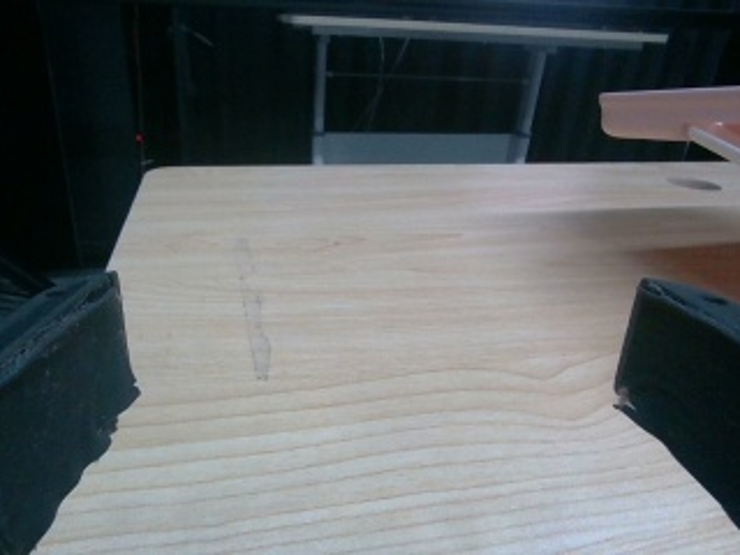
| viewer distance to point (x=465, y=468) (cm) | 18 |
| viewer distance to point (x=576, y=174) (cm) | 56 |
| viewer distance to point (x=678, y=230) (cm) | 42 |
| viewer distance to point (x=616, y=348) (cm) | 26 |
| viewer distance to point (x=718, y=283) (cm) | 34 |
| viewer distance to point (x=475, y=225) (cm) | 40 |
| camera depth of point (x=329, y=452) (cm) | 18 |
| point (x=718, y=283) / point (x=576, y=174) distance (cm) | 25 |
